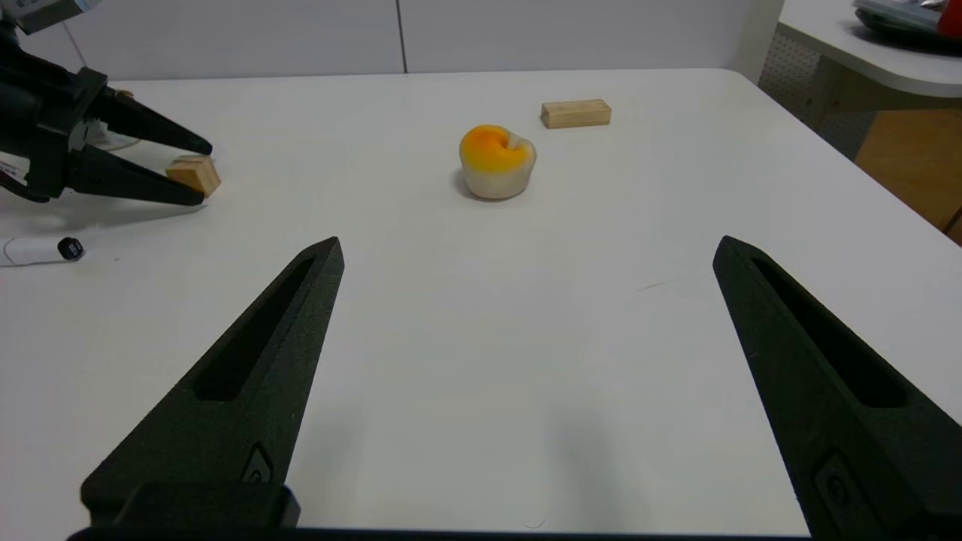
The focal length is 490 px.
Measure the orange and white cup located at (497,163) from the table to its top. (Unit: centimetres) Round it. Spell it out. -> Five centimetres.
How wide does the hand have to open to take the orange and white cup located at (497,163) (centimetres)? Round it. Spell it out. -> Five centimetres.
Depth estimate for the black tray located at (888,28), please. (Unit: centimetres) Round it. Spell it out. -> Sixty-six centimetres.
